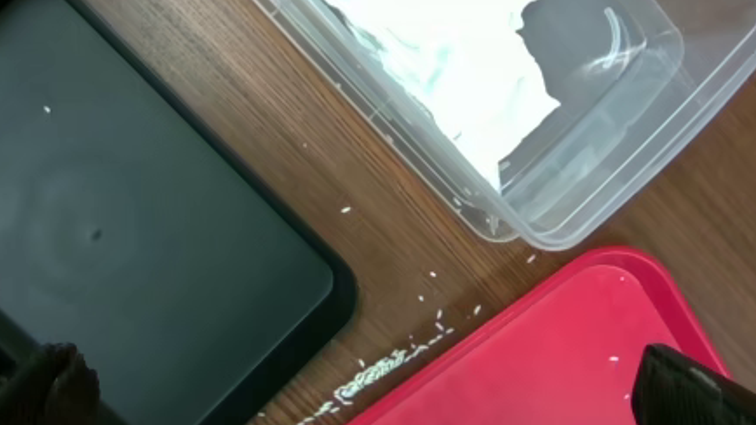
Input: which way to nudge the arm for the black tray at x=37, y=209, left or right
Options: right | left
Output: left
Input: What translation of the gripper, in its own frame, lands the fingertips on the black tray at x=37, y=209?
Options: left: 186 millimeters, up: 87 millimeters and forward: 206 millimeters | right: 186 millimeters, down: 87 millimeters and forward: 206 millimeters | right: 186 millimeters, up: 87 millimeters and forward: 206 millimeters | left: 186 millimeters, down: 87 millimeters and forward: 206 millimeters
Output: left: 186 millimeters, down: 87 millimeters and forward: 206 millimeters
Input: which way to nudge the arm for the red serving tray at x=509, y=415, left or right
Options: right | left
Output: right
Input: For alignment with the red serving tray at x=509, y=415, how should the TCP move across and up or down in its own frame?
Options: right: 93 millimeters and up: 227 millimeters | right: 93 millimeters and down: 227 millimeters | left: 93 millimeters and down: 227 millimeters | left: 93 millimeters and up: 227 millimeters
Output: right: 93 millimeters and down: 227 millimeters
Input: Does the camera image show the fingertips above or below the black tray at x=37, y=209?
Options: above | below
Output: below
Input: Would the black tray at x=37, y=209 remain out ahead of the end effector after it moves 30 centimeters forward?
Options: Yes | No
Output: No
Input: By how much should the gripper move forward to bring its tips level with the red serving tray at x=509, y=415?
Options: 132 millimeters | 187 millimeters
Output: 187 millimeters
